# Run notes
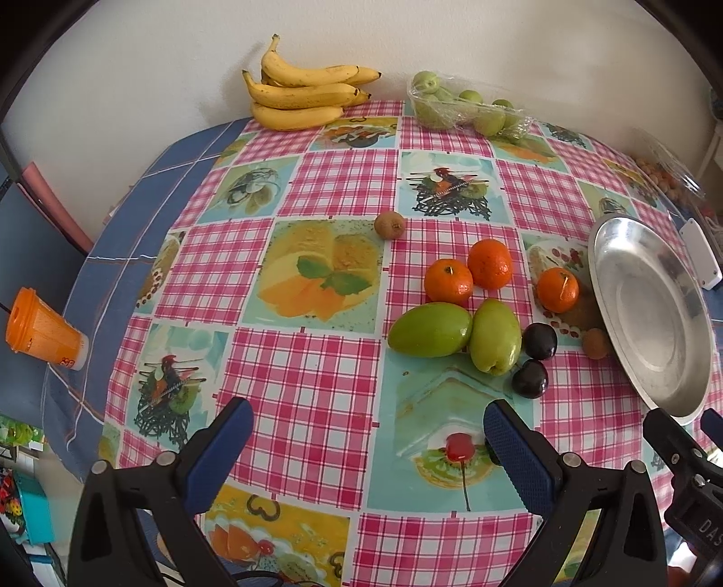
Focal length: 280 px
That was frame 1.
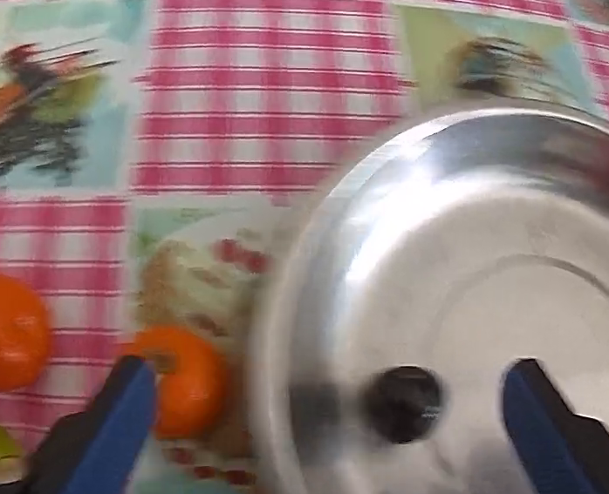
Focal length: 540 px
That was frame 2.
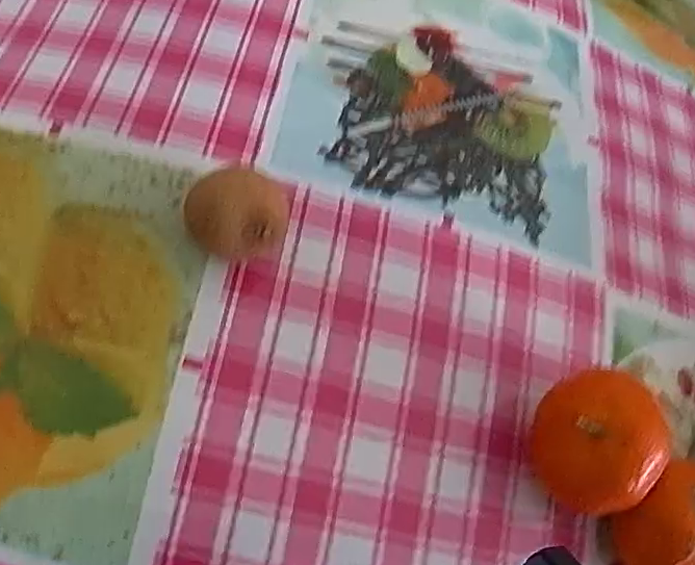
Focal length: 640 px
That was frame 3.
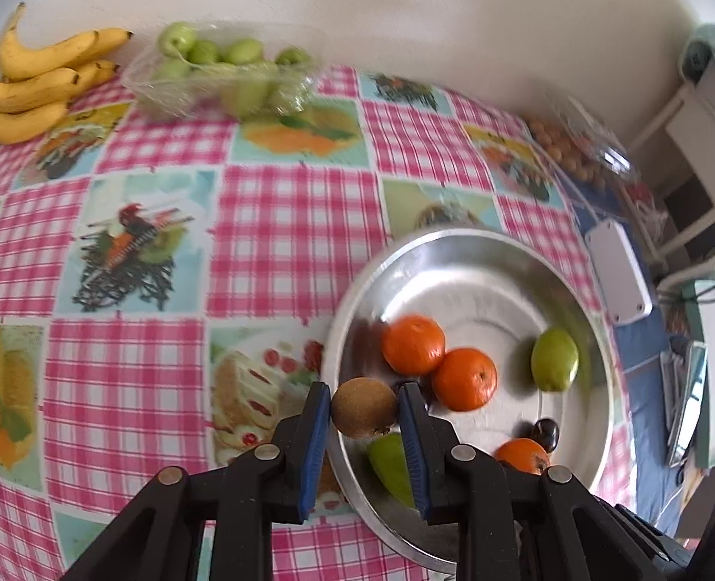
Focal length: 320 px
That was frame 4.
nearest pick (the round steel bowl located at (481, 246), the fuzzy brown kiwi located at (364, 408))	fuzzy brown kiwi
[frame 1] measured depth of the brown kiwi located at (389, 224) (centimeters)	22.1
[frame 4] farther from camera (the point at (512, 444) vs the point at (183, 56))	point at (183, 56)
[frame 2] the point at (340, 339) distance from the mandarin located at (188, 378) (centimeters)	6.0
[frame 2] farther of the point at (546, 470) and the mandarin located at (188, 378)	mandarin located at (188, 378)
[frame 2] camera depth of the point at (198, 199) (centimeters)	21.1
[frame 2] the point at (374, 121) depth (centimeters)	23.7
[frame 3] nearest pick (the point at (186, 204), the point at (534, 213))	point at (186, 204)
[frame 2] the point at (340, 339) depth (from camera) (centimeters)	19.1
